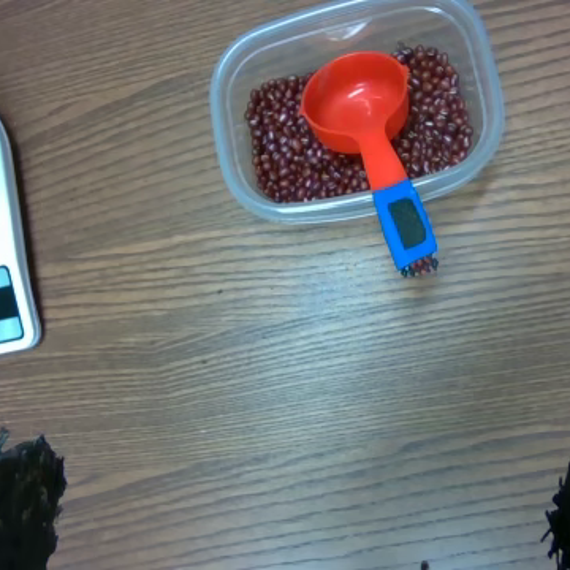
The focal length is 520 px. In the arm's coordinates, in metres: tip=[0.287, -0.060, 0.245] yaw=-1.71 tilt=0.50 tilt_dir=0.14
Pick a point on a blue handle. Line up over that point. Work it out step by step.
Blue handle: at (407, 228)
Spot straight below the gripper: (373, 353)
Offset right in the picture ≈ 0.020 m
Offset up in the picture ≈ 0.071 m
Picture right, in the arm's axes = (cos(yaw), sin(yaw)) = (cos(-1.71), sin(-1.71)) = (-0.139, -0.990)
Picture up, in the arm's axes = (-sin(yaw), cos(yaw)) = (0.990, -0.139)
Move = offset right × picture right + offset up × picture up = 0.020 × (-0.139, -0.990) + 0.071 × (0.990, -0.139) = (0.068, -0.030) m
Target = tip + move = (0.287, -0.060) + (0.068, -0.030) = (0.355, -0.090) m
Length of the move = √(0.068² + (-0.030)²) = 0.074 m
Lined up before the move (within 0.02 m)? 0.074 ≥ 0.02, so no
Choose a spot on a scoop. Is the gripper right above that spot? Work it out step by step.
Scoop: at (355, 102)
Spot straight below the gripper: (373, 353)
Offset right in the picture ≈ -0.012 m
Offset up in the picture ≈ 0.163 m
Picture right, in the arm's axes = (cos(yaw), sin(yaw)) = (cos(-1.71), sin(-1.71)) = (-0.139, -0.990)
Picture up, in the arm's axes = (-sin(yaw), cos(yaw)) = (0.990, -0.139)
Move = offset right × picture right + offset up × picture up = -0.012 × (-0.139, -0.990) + 0.163 × (0.990, -0.139) = (0.163, -0.011) m
Target = tip + move = (0.287, -0.060) + (0.163, -0.011) = (0.450, -0.071) m
Length of the move = √(0.163² + (-0.011)²) = 0.163 m
Lined up (within 0.02 m)? 0.163 ≥ 0.02, so no
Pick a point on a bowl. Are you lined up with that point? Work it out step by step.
Bowl: at (298, 41)
Spot straight below the gripper: (373, 353)
Offset right in the picture ≈ -0.042 m
Offset up in the picture ≈ 0.187 m
Picture right, in the arm's axes = (cos(yaw), sin(yaw)) = (cos(-1.71), sin(-1.71)) = (-0.139, -0.990)
Picture up, in the arm's axes = (-sin(yaw), cos(yaw)) = (0.990, -0.139)
Move = offset right × picture right + offset up × picture up = -0.042 × (-0.139, -0.990) + 0.187 × (0.990, -0.139) = (0.191, 0.016) m
Target = tip + move = (0.287, -0.060) + (0.191, 0.016) = (0.478, -0.044) m
Length of the move = √(0.191² + 0.016²) = 0.192 m
Lined up (within 0.02 m)? 0.192 ≥ 0.02, so no
